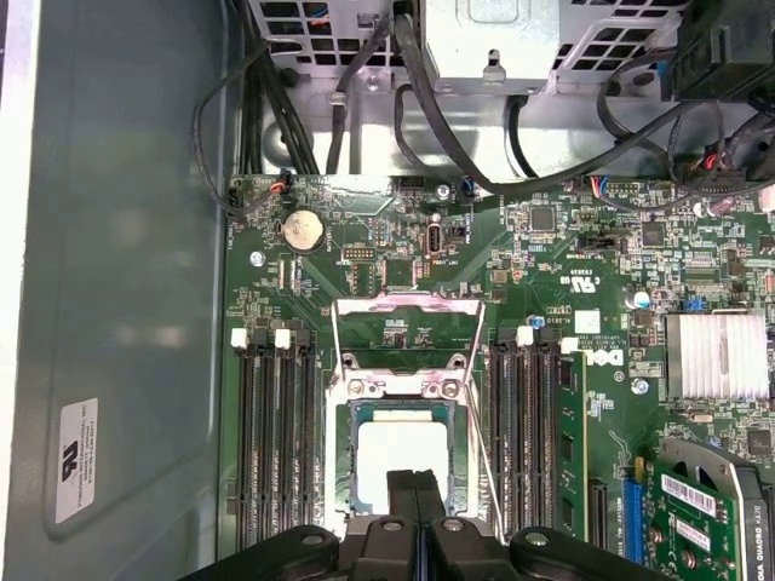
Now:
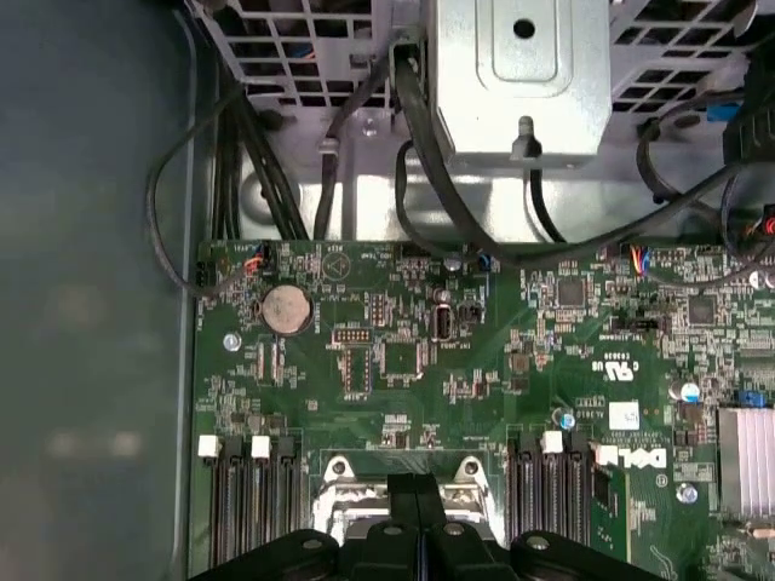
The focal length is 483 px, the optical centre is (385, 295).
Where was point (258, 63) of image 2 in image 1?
[282, 22]
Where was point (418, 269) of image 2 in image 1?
[413, 199]
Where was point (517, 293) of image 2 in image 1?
[497, 219]
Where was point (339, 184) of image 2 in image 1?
[347, 131]
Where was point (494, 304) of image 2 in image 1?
[478, 228]
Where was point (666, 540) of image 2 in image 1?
[622, 426]
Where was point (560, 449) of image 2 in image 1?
[531, 342]
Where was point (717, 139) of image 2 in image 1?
hidden
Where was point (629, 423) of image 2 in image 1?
[591, 327]
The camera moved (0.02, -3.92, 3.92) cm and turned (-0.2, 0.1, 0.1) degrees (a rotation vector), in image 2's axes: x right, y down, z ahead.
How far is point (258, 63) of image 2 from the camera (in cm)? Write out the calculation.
In image 1: (282, 22)
Lens distortion: small
With the camera's turn undone = (282, 22) rotated by (0.2, -0.1, -0.1) degrees = (280, 20)
Shift in y = 20 - 63 = -43 px
Pixels from centre = 20 - 295 = -275 px
Depth = (focal length · move down - pixels from centre · move ahead) / shift = (483 · (-3.92) - (-275) · 3.92) / (-43) = (-1893.36 - (-1078)) / (-43) = -815.36 / (-43) = 19.0 cm
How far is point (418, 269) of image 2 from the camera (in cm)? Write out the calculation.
In image 1: (413, 199)
Lens distortion: small
With the camera's turn undone = (413, 199) rotated by (0.2, -0.1, -0.1) degrees = (412, 197)
Shift in y = 197 - 269 = -72 px
Pixels from centre = 197 - 295 = -98 px
Depth = (focal length · move down - pixels from centre · move ahead) / shift = (483 · (-3.92) - (-98) · 3.92) / (-72) = (-1893.36 - (-384.16)) / (-72) = -1509.2 / (-72) = 21.0 cm
